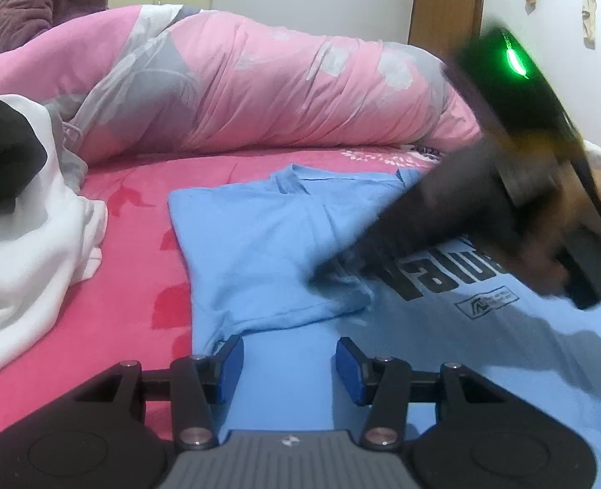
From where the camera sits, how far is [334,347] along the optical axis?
0.165 m

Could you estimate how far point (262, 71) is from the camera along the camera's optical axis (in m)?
0.413

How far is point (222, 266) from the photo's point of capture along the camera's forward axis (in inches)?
8.19

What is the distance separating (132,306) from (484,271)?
291 mm

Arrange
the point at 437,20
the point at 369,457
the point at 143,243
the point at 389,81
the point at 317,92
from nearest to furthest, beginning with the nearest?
the point at 369,457, the point at 143,243, the point at 317,92, the point at 389,81, the point at 437,20

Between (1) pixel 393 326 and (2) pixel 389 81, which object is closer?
(1) pixel 393 326

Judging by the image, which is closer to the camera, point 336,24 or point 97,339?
point 97,339

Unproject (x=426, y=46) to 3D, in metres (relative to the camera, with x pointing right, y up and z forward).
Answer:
(1.012, 1.602, 2.016)

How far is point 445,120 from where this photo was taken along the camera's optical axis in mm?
718

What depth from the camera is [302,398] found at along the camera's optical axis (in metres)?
0.133

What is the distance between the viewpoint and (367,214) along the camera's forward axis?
0.327 m

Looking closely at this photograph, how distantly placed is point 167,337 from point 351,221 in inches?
8.16

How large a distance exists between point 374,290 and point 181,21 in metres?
0.470

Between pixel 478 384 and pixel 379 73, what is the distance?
60.6 cm

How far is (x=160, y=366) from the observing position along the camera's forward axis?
5.38 inches

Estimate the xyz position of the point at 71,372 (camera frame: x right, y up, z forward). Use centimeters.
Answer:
(-11.6, -6.2, 11.8)

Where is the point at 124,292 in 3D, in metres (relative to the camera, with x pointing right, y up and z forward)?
(-0.115, -0.030, 0.182)

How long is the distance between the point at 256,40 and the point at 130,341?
0.467 meters

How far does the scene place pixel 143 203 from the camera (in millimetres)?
299

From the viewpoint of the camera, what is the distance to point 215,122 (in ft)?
1.372

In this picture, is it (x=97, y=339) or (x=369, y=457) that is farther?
(x=97, y=339)

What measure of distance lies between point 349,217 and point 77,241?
0.243 m

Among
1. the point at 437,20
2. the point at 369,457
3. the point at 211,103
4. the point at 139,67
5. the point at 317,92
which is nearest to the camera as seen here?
the point at 369,457
